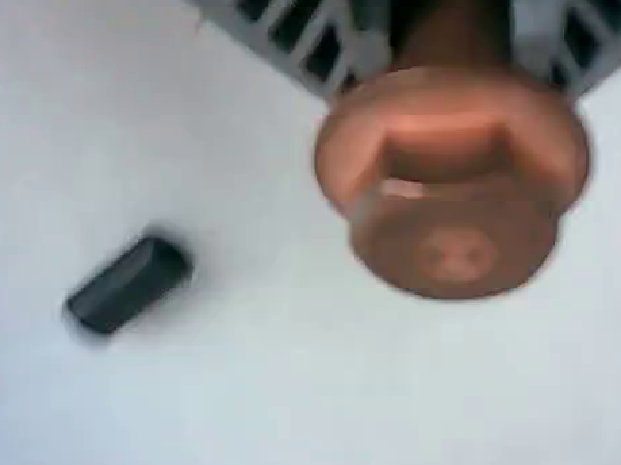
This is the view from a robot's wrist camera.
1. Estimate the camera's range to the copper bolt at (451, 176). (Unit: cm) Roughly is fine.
7 centimetres
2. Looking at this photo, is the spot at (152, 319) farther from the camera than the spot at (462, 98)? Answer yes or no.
yes
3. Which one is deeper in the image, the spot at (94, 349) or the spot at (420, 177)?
the spot at (94, 349)
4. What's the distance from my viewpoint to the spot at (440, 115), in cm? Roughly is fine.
7 centimetres
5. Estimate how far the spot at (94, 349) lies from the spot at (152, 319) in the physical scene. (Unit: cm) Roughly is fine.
3 centimetres
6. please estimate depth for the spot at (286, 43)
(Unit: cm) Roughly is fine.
8 centimetres
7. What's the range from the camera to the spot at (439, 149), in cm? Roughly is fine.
7 centimetres
